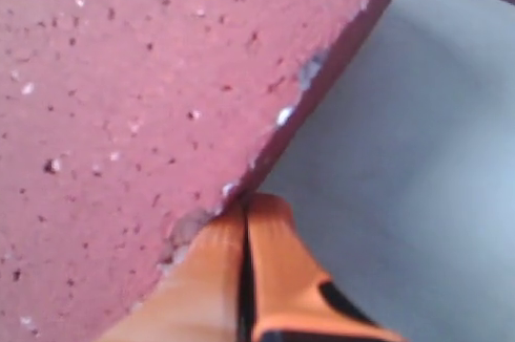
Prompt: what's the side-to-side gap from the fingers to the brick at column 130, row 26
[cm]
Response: left: 2.5

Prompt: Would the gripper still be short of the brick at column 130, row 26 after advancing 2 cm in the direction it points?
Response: No.

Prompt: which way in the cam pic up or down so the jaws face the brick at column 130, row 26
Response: up

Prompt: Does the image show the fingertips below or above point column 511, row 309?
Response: Above.

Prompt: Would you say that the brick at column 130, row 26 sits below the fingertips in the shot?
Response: No.

